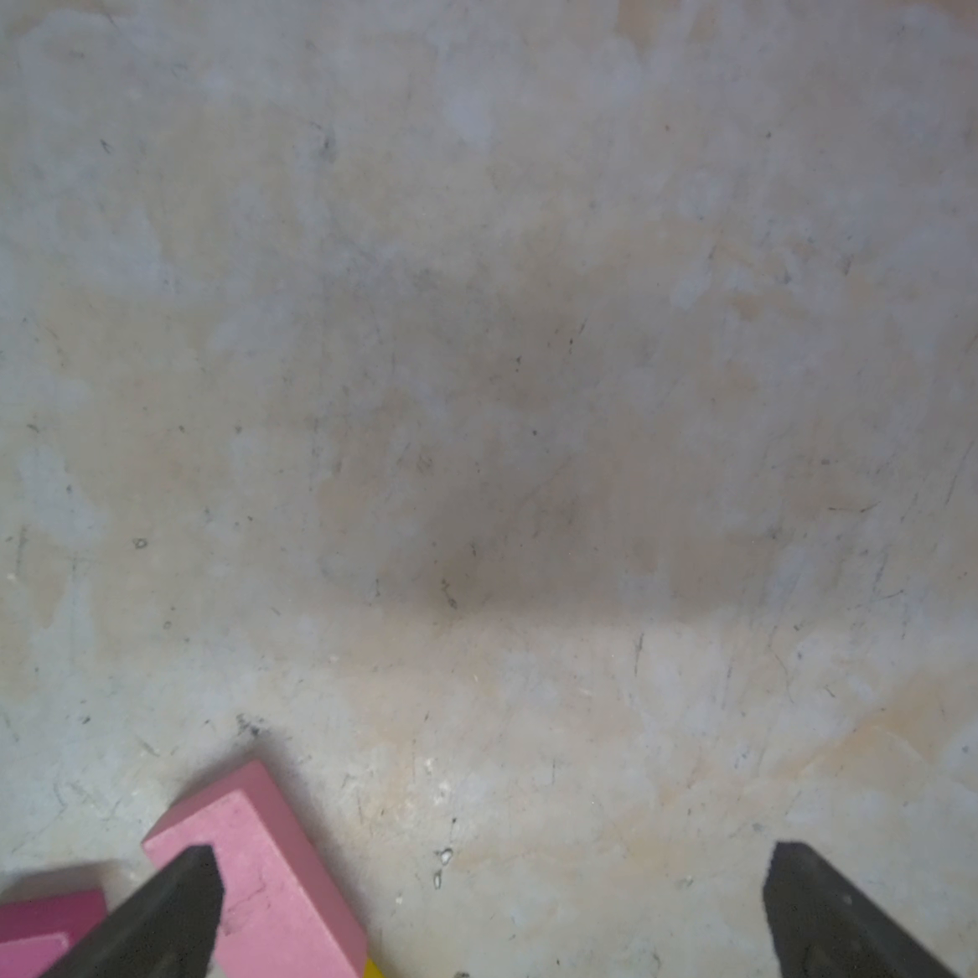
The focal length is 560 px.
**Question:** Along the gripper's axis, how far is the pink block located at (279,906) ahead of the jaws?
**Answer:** 2.3 centimetres

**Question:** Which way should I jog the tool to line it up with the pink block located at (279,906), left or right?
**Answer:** left

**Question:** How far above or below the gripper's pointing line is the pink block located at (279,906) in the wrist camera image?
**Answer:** down 5.4 centimetres

